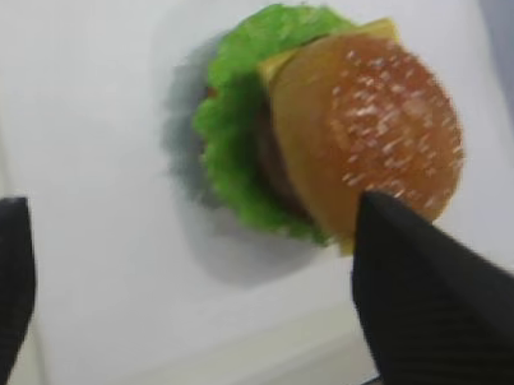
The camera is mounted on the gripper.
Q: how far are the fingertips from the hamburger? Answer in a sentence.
The hamburger lies roughly 13.2 centimetres from the fingertips.
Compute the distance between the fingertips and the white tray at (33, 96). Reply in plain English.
Straight-line range from the fingertips to the white tray: 15.5 centimetres.
